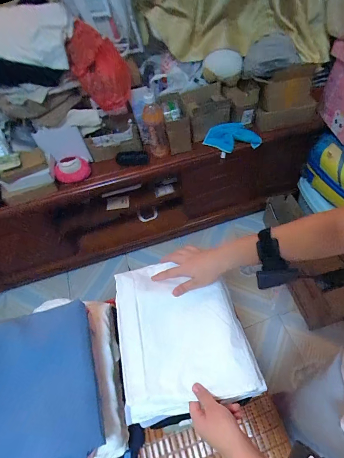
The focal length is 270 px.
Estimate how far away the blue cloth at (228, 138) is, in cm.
101.3
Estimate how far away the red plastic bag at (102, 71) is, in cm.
85.6
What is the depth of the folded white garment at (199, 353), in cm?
51.8
